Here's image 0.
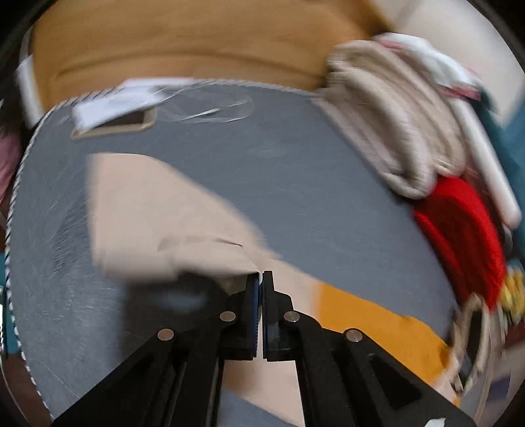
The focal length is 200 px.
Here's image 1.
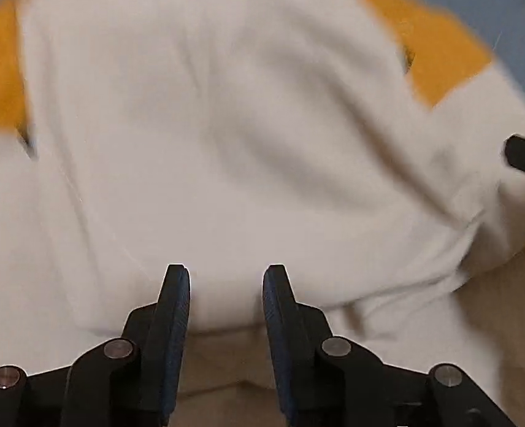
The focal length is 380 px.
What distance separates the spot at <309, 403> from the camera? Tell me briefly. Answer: Estimated at 7.3 centimetres.
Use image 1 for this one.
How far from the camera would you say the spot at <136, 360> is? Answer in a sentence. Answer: It's 7.6 centimetres away.
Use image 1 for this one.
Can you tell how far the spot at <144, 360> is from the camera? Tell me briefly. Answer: About 8.0 centimetres.
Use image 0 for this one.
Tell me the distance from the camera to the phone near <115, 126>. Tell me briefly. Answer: Roughly 27.0 centimetres from the viewpoint.
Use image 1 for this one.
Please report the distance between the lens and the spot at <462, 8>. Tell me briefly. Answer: Approximately 43.2 centimetres.
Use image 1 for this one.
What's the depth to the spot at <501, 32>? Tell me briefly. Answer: 43.2 centimetres from the camera.
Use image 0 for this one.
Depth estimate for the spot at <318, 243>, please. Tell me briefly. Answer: Roughly 30.4 centimetres from the viewpoint.
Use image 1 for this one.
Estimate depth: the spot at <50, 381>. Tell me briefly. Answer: Looks like 7.0 centimetres.
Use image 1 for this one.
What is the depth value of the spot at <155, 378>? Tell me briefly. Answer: 7.5 centimetres from the camera.
